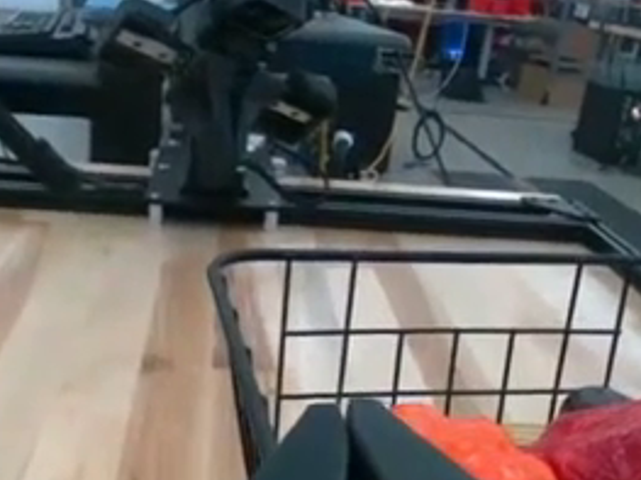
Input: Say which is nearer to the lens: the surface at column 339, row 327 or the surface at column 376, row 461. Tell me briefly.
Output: The surface at column 376, row 461, it seems.
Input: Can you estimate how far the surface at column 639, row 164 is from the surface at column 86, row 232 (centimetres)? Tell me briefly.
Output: Close to 445.7 centimeters.
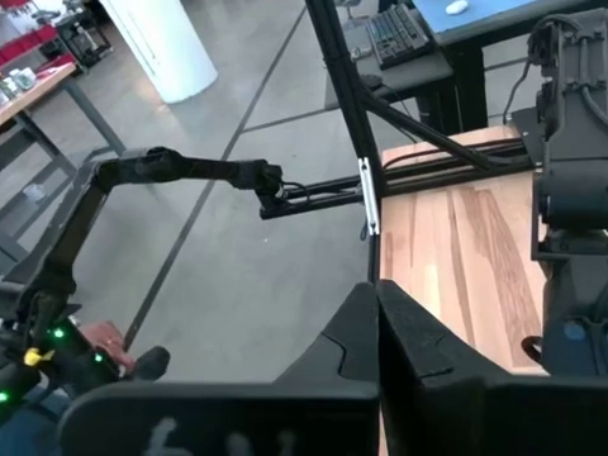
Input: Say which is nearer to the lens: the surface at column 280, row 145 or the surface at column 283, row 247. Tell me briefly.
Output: The surface at column 283, row 247, it seems.
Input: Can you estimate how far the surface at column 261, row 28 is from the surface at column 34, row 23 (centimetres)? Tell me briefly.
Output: Close to 272.4 centimeters.
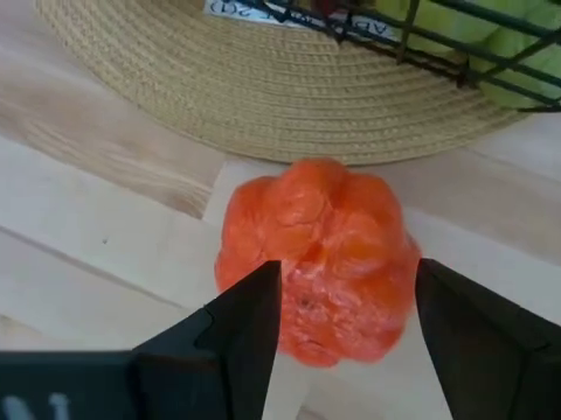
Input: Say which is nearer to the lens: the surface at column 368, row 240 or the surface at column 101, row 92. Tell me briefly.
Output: The surface at column 368, row 240, it seems.
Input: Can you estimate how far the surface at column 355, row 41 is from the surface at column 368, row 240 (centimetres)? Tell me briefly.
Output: Close to 10.2 centimeters.
